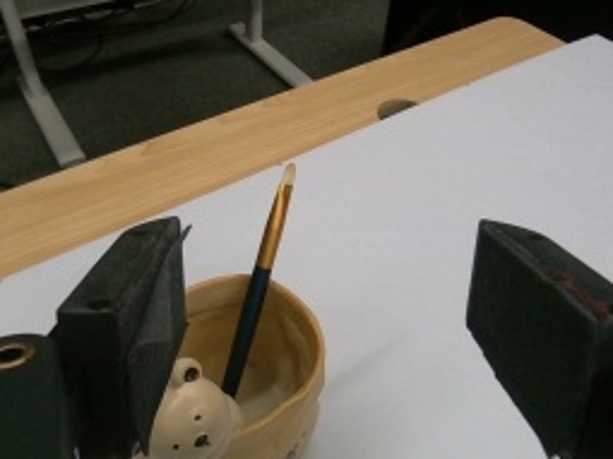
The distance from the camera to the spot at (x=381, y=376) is 0.277 m.
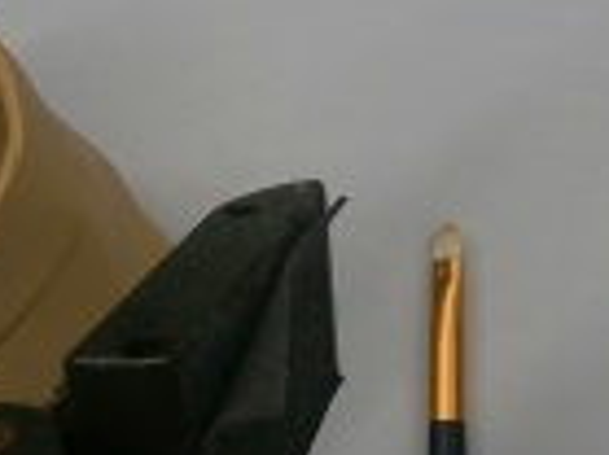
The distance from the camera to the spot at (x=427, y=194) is 0.214 m.
